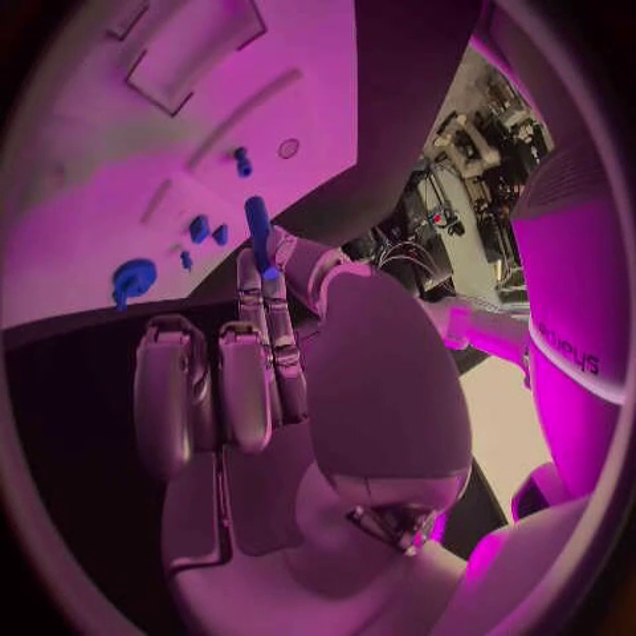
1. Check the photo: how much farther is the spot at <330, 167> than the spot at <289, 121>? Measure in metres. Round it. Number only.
0.09
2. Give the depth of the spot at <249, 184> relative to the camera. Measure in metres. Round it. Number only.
0.17
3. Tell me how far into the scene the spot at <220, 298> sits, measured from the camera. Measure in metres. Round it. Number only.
0.48
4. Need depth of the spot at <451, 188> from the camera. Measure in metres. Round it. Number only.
1.81
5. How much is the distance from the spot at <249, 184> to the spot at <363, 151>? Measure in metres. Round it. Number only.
0.17
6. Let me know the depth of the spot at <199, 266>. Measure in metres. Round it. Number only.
0.26
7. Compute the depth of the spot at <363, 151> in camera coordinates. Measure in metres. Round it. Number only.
0.21
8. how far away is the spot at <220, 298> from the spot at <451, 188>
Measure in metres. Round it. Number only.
2.90
